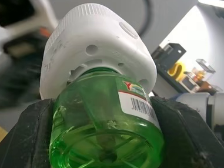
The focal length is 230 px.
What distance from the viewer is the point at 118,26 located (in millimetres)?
110

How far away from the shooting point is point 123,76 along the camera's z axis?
0.094 m

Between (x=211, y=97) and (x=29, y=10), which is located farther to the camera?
(x=211, y=97)

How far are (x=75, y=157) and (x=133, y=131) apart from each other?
2.4 centimetres

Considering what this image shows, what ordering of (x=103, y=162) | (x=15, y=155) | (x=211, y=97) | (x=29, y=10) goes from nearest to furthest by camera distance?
(x=15, y=155) → (x=103, y=162) → (x=29, y=10) → (x=211, y=97)

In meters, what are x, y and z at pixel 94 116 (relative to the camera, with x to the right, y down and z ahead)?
(-0.006, 0.010, 0.074)

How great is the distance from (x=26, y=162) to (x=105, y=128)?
0.025 m

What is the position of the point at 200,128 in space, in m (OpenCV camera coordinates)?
(0.026, 0.014, 0.073)

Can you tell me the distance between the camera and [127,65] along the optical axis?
0.103m

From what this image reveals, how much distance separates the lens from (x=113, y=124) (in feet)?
0.237

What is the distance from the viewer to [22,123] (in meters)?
0.074

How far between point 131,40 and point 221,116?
0.791 feet

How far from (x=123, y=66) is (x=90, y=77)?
0.058 feet

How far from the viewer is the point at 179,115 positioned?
7.8cm

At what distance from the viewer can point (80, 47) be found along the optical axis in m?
0.104

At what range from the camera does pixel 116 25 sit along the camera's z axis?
11.0 cm

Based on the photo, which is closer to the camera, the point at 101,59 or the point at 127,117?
the point at 127,117
